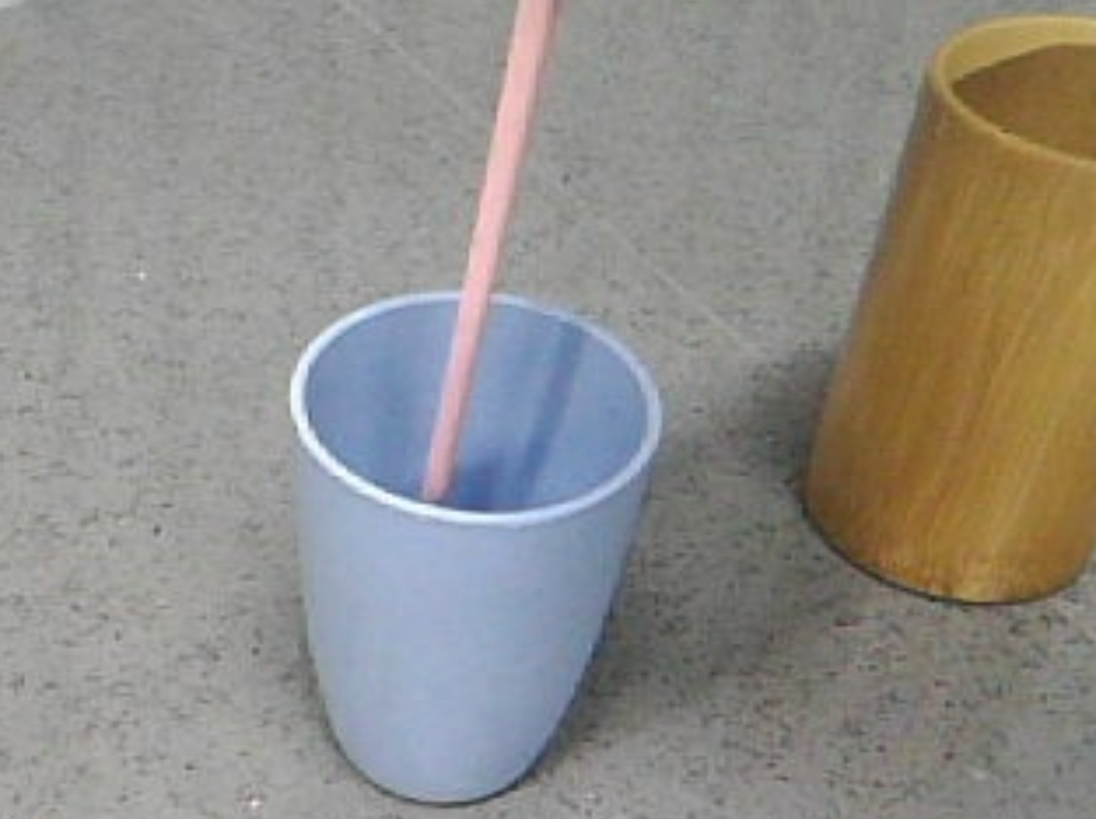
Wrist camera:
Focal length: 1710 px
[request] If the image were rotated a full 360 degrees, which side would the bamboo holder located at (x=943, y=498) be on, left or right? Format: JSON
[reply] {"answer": "right"}
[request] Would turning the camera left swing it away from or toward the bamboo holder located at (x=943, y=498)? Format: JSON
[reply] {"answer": "away from"}
